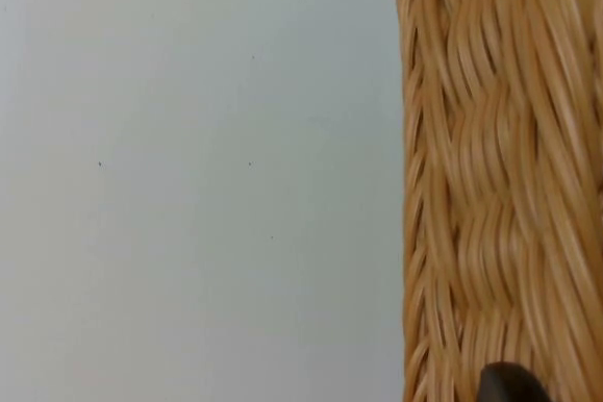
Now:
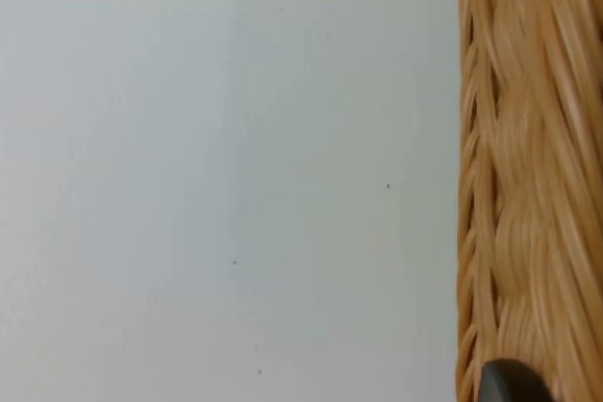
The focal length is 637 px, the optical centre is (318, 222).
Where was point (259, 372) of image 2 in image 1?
out of view
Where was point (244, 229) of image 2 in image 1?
out of view
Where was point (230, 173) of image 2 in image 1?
out of view
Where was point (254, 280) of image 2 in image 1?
out of view
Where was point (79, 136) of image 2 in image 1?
out of view
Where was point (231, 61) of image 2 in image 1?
out of view
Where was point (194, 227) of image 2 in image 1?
out of view
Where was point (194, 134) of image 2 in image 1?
out of view
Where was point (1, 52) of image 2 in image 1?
out of view
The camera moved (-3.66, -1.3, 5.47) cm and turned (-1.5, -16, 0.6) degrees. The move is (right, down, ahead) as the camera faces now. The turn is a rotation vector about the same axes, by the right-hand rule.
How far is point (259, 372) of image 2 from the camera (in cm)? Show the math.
Same point in image 1: out of view, so can't triangulate
Depth: about 18.4 cm
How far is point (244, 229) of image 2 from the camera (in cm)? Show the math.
Same point in image 1: out of view, so can't triangulate
Depth: about 18.9 cm
